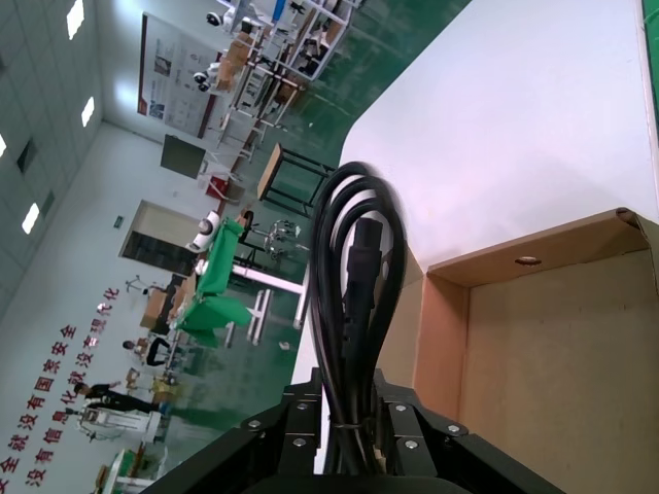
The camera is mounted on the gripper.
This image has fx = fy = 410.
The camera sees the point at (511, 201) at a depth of 15.0 inches.
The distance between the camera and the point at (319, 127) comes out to 157.1 inches.
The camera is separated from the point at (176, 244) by 238.9 inches.
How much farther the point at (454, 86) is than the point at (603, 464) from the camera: 13.4 inches.
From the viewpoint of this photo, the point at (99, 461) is 206.4 inches away.
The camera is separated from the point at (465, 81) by 21.6 inches.
